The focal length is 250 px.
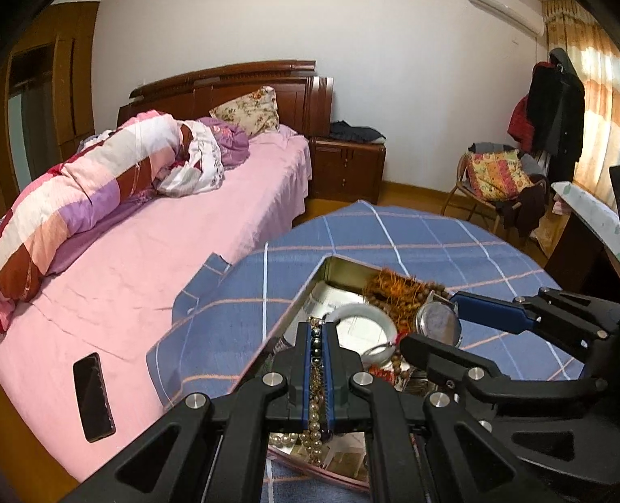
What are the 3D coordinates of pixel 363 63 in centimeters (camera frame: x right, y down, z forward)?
(41.5, -149.8, 152.6)

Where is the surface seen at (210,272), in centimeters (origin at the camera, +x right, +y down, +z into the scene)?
(-20.9, 4.3, 49.5)

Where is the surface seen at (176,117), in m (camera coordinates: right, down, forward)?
(-1.114, -1.142, 1.655)

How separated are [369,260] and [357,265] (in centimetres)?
7.4

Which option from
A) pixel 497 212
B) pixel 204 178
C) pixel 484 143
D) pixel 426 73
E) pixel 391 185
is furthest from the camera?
pixel 391 185

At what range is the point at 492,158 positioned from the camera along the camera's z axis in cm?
121.4

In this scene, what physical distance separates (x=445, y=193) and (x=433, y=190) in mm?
124

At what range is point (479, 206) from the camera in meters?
1.449

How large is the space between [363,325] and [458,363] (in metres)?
0.159

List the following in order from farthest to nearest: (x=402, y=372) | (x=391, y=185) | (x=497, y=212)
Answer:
(x=391, y=185), (x=497, y=212), (x=402, y=372)

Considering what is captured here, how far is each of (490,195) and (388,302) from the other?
1.382 m

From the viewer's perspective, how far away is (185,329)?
245 millimetres

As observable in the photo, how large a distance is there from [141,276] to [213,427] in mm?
553

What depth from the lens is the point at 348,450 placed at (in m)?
0.138

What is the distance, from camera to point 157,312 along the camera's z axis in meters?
0.405

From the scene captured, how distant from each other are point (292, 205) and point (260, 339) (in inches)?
39.46

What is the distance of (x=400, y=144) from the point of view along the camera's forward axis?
190.4cm

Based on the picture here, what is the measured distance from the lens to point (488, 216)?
125.4 cm

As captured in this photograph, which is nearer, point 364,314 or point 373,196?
point 364,314

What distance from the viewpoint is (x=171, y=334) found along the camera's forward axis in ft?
0.868

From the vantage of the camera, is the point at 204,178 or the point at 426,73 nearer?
the point at 204,178

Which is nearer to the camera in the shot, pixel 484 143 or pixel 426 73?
pixel 484 143

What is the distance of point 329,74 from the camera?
161.7cm
